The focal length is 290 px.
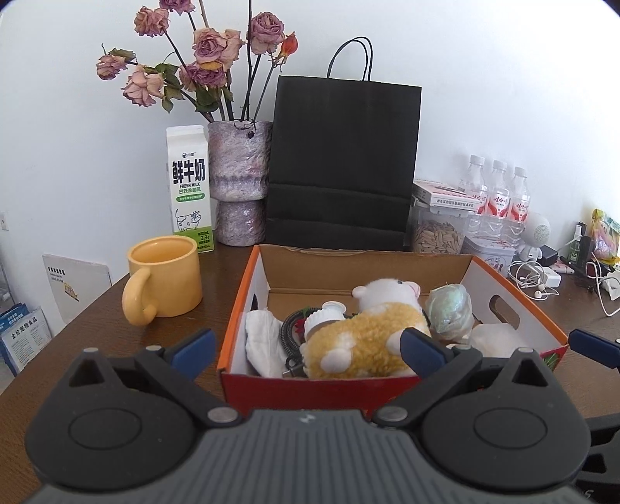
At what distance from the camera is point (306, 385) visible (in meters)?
0.175

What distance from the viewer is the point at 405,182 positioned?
0.472 m

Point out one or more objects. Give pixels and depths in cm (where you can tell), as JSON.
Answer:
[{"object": "black paper bag", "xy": [341, 163], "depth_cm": 48.3}, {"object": "brown table", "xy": [217, 264], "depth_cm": 48.6}, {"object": "dark coiled cable", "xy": [289, 333]}, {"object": "yellow mug", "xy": [165, 283], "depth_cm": 31.3}, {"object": "milk carton", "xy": [190, 186], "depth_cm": 46.7}, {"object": "white cloth", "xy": [264, 341], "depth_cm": 24.9}]

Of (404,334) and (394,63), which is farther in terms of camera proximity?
(394,63)

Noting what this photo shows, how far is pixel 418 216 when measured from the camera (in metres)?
0.496

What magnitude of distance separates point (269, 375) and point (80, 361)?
0.169 m

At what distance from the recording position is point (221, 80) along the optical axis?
0.384m

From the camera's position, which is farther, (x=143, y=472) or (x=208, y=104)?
(x=208, y=104)

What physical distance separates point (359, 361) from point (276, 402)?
0.067 m

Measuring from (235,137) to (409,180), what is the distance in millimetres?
311

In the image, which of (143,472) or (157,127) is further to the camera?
(157,127)

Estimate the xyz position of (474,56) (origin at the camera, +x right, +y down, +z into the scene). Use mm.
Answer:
(369, -450, 445)

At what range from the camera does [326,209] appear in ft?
1.688

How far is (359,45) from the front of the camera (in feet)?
1.541

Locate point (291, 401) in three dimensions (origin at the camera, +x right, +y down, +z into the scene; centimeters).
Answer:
(-1.1, 9.7, 18.1)

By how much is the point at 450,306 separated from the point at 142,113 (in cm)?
76.7

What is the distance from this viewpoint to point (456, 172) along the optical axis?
1.828ft

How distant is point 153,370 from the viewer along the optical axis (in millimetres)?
75
